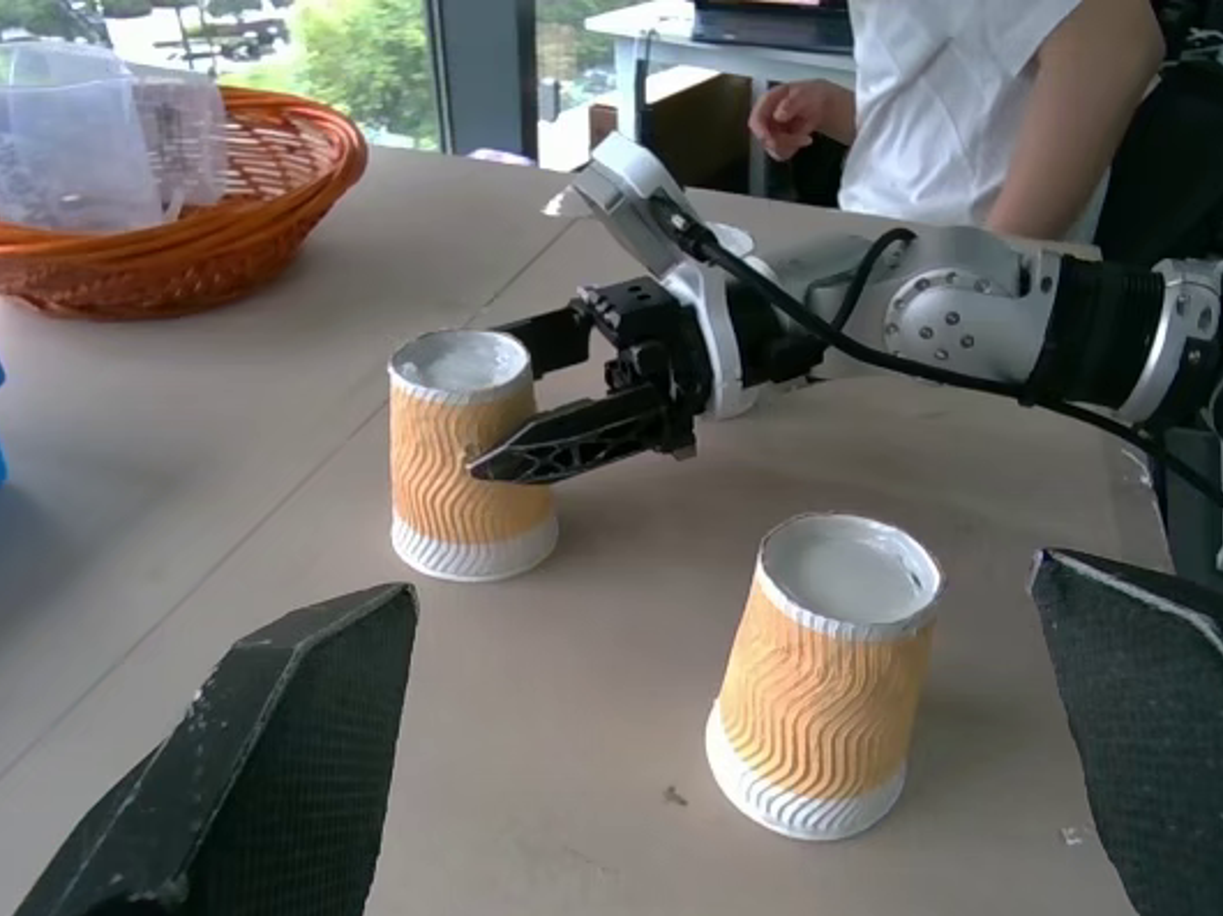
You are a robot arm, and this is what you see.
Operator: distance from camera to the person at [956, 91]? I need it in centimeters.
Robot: 87.0
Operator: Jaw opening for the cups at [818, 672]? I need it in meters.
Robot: 0.058
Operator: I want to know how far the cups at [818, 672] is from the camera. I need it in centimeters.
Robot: 26.2
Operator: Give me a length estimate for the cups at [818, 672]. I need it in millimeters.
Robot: 102
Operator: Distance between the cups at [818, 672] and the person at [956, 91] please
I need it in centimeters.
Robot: 81.6
